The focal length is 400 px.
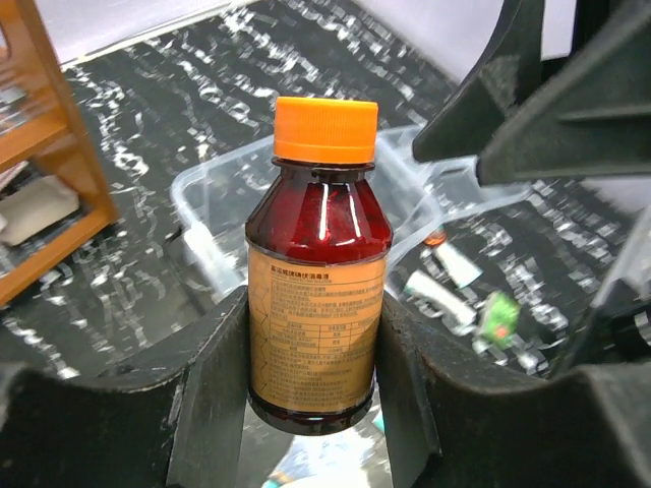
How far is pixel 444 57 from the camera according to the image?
2.439 feet

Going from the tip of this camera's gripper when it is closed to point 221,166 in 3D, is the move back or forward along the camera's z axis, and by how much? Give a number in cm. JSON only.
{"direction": "forward", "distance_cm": 20.9}

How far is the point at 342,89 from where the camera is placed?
2.033 ft

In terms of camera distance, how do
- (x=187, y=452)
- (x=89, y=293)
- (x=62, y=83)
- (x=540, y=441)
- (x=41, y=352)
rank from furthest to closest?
(x=89, y=293) → (x=41, y=352) → (x=62, y=83) → (x=187, y=452) → (x=540, y=441)

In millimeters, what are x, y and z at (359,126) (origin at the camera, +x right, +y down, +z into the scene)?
(11, -31, 102)

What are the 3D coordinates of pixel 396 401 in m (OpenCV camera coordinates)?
(0.020, 0.039, 0.100)

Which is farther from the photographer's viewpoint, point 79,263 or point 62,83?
point 79,263

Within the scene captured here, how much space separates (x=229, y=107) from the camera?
0.55 metres

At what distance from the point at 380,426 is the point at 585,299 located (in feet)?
1.13

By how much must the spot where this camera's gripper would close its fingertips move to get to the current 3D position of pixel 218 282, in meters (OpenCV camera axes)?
(-0.075, 0.008, 0.157)

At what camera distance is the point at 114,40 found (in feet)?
1.85

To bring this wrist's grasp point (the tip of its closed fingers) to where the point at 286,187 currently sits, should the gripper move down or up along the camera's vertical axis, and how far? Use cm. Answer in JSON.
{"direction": "up", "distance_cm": 3.5}

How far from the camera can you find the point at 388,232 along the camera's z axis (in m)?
0.12

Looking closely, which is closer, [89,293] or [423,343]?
[423,343]

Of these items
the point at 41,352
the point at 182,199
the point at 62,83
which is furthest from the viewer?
the point at 41,352

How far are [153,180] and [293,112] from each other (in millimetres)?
418

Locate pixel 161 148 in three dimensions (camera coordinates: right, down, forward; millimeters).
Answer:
(-195, -122, 494)

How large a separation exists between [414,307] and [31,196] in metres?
0.43

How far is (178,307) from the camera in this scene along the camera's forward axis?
408 millimetres

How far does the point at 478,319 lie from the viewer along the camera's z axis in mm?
478

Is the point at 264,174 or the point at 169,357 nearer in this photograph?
the point at 169,357

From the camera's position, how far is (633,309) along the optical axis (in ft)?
1.57

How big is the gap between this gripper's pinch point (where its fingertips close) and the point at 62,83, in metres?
0.25

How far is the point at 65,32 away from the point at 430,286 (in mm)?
571

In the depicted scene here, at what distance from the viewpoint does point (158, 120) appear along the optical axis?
514 mm

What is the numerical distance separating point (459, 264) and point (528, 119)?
37.9cm

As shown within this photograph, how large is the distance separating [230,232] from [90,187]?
149 millimetres
